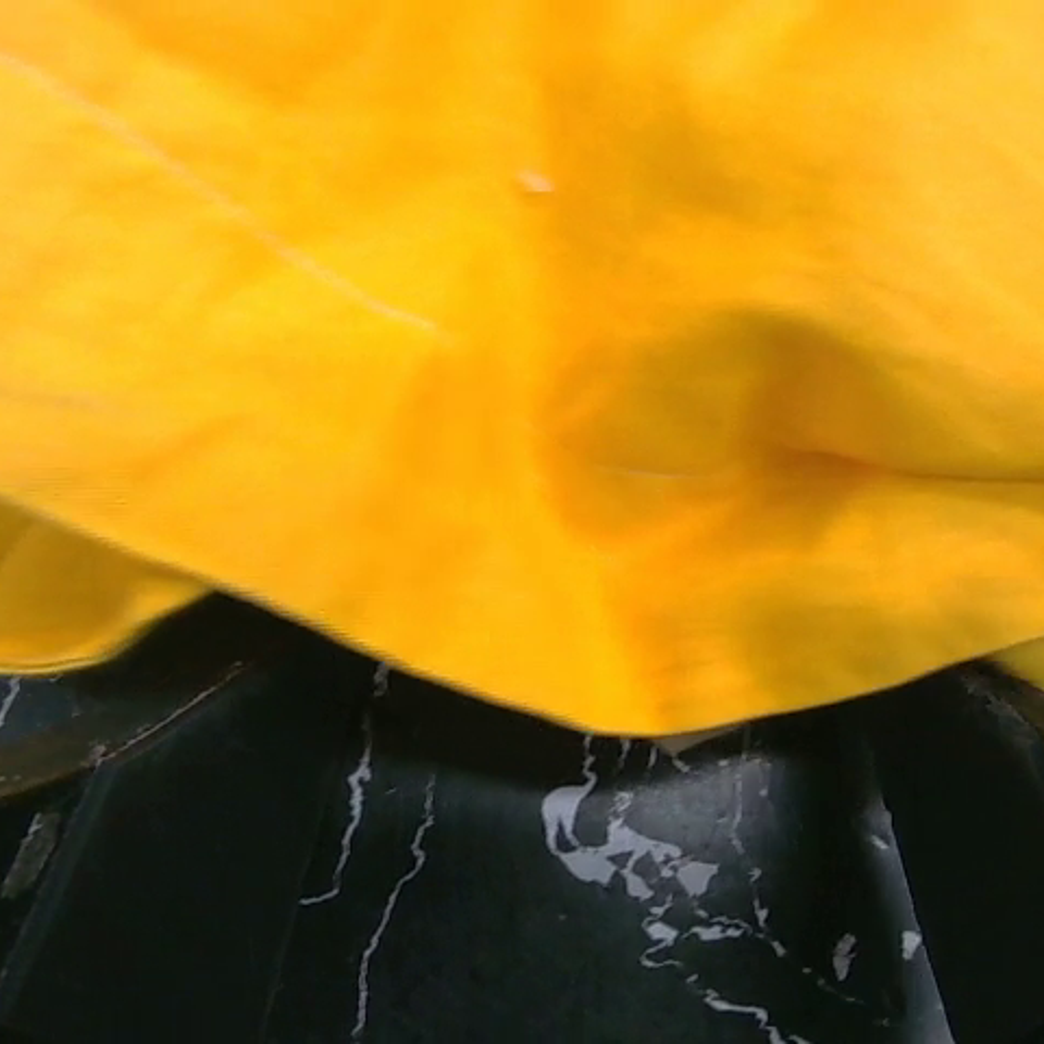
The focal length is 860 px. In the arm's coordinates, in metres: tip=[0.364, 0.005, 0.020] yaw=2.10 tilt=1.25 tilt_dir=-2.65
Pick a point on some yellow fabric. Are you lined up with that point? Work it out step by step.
Yellow fabric: pixel (644, 364)
Spot straight below the gripper: (602, 635)
Gap right in the image ≈ 0.002 m
Gap up in the image ≈ 0.027 m
Image right, in the arm's axes = (cos(yaw), sin(yaw)) = (cos(2.10), sin(2.10)) = (-0.505, 0.863)
Image up, in the arm's axes = (-sin(yaw), cos(yaw)) = (-0.863, -0.505)
Move = gap right × image right + gap up × image up = 0.002 × (-0.505, 0.863) + 0.027 × (-0.863, -0.505) = (-0.024, -0.012) m
Target = tip + move = (0.364, 0.005) + (-0.024, -0.012) = (0.340, -0.007) m
Length of the move = √((-0.024)² + (-0.012)²) = 0.027 m
Lined up (within 0.02 m)? 0.027 ≥ 0.02, so no
